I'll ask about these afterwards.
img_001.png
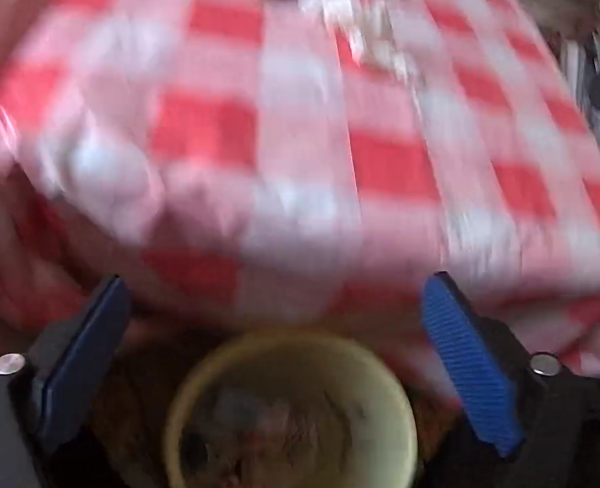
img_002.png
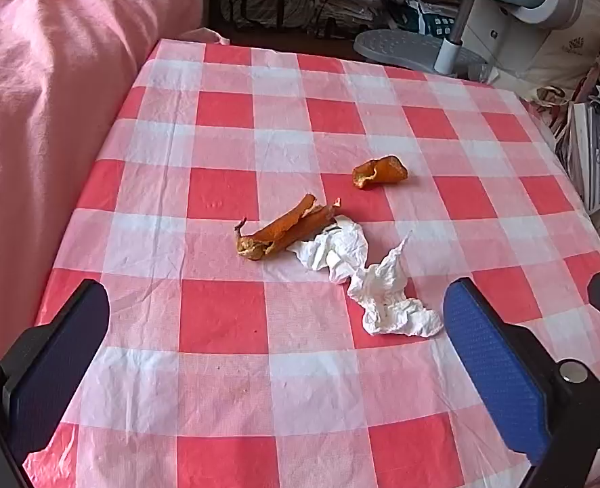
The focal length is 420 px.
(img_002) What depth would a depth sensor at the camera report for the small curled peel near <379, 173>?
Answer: about 34.9 centimeters
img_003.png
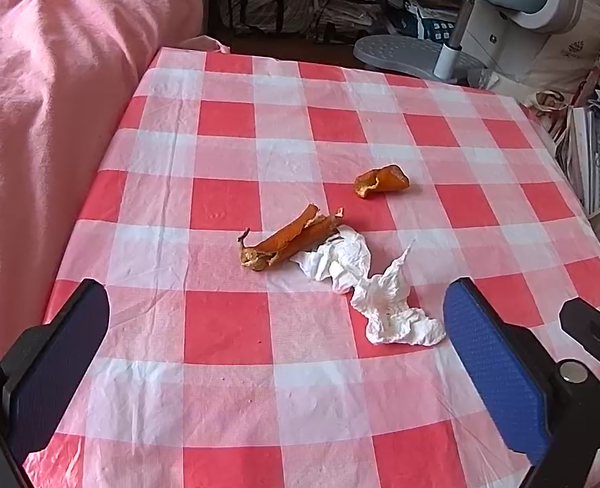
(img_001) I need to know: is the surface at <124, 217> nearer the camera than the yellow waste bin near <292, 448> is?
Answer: yep
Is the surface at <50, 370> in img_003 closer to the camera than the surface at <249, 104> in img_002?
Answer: yep
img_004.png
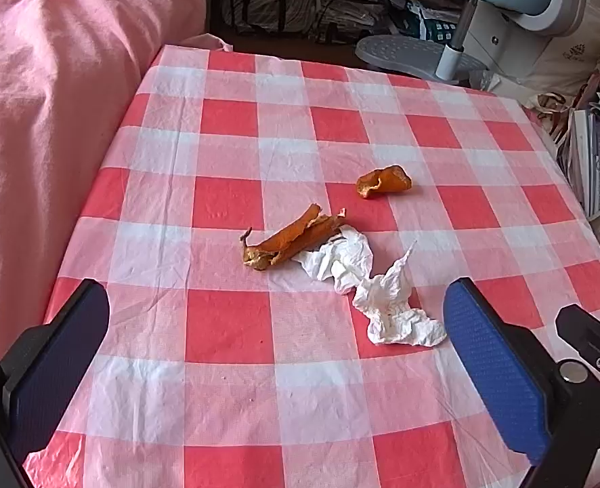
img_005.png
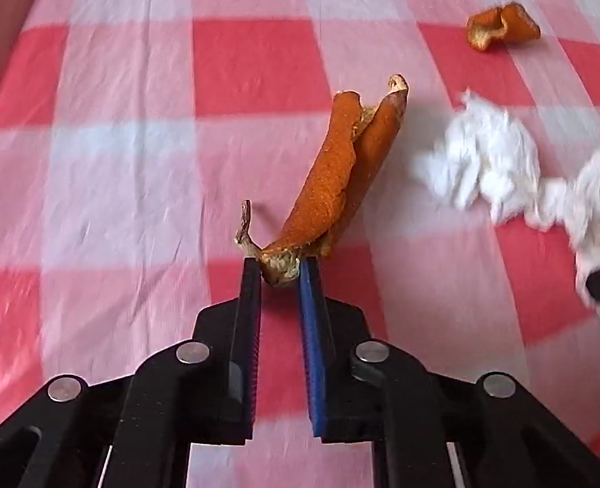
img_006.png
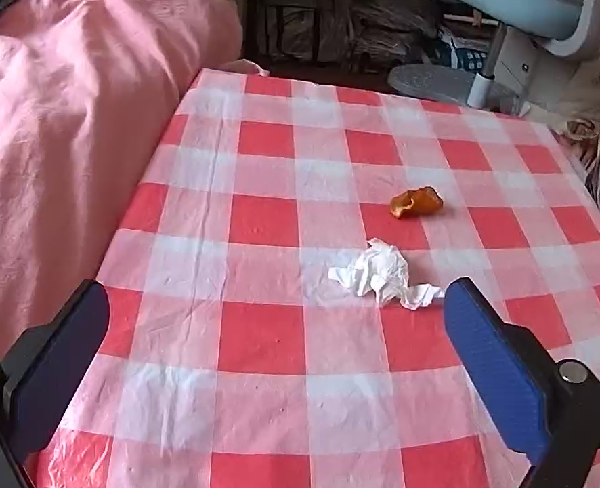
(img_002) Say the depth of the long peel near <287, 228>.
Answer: about 29.2 centimeters
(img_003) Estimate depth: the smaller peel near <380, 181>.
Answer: about 35.1 centimeters
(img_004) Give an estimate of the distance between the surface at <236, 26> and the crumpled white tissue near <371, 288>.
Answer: about 128.0 centimeters
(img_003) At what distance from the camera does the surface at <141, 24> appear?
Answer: about 43.0 centimeters
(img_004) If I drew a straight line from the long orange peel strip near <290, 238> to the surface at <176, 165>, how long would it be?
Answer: about 12.5 centimeters
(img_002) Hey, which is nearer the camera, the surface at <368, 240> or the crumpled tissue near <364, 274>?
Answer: the crumpled tissue near <364, 274>
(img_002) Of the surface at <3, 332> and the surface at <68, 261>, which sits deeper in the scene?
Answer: the surface at <68, 261>
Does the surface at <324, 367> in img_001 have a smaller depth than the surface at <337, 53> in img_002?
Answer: yep
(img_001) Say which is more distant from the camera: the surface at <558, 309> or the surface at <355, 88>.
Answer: the surface at <558, 309>
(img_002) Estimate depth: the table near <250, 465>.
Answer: about 21.2 centimeters
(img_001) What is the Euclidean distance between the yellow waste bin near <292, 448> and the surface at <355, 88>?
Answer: about 44.2 centimeters
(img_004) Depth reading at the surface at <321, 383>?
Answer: about 25.6 centimeters
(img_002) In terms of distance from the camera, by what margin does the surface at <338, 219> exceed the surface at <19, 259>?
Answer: about 8.1 centimeters
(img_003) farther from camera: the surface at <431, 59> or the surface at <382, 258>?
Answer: the surface at <431, 59>
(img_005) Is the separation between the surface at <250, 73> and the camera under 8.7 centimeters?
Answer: nope
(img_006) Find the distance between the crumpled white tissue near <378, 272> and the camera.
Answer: about 30.3 centimeters
